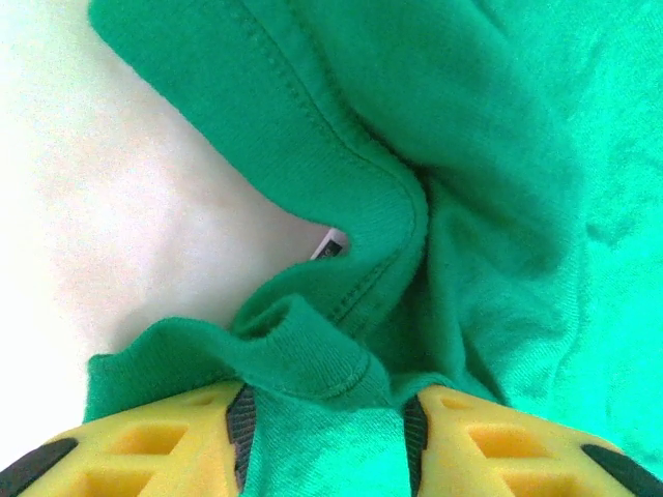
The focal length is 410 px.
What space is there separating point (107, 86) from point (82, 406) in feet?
0.205

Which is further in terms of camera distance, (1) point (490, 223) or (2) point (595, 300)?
(2) point (595, 300)

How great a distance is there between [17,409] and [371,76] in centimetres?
9.3

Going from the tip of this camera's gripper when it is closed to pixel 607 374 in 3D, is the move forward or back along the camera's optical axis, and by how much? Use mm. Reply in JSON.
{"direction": "forward", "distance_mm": 32}

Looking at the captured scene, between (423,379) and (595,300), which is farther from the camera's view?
(595,300)

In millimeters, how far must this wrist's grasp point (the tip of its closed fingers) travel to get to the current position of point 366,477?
21

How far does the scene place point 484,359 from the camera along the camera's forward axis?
0.103 metres

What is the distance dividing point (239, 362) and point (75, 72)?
58 mm

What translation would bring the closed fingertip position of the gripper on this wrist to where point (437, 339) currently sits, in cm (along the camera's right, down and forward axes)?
(2.5, -1.4, 0.0)

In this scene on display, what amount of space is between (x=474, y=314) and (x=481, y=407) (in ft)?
0.089

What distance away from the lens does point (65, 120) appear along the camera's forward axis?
0.070 metres

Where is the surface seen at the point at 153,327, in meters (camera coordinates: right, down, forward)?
(-0.034, 0.015, 0.080)

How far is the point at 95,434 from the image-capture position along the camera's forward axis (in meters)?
0.066

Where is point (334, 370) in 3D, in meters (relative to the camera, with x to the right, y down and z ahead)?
(0.002, 0.023, 0.078)

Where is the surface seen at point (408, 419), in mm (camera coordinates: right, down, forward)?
(19, 38, 91)

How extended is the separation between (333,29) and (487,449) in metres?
0.079

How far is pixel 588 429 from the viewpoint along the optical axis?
129 millimetres

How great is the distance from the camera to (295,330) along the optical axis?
0.254ft

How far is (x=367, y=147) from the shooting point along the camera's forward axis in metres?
0.080

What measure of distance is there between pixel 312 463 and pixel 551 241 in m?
0.073

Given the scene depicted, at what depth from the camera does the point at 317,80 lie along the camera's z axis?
0.244 ft

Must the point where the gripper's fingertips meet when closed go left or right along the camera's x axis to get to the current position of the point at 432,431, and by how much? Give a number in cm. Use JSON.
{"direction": "right", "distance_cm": 1.9}

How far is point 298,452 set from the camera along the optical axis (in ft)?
0.285

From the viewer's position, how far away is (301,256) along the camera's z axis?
91 millimetres

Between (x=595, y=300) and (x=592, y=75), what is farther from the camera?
(x=595, y=300)
